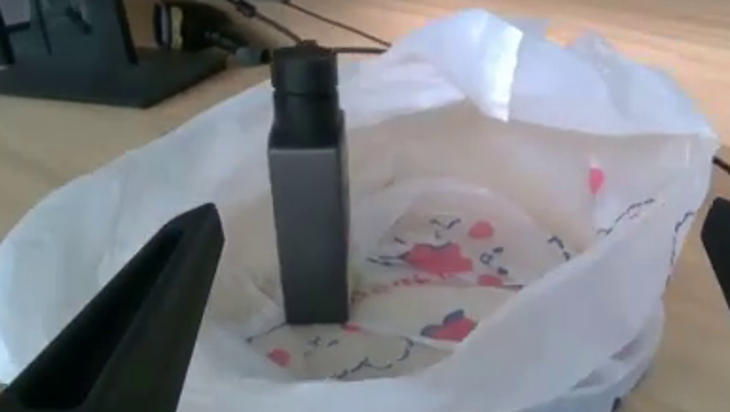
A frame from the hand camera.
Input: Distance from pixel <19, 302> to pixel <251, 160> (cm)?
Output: 15.1 centimetres.
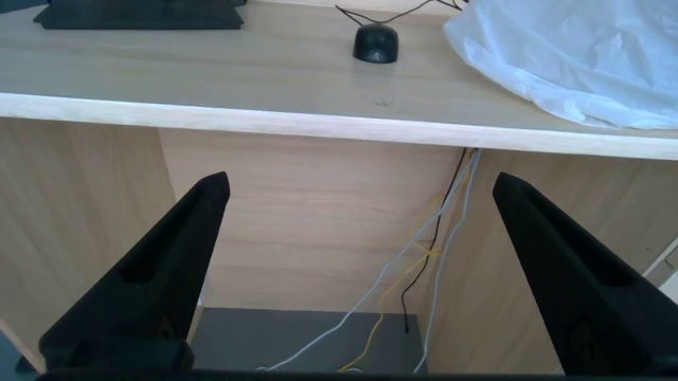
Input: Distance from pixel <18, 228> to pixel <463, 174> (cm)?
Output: 80.7 centimetres.
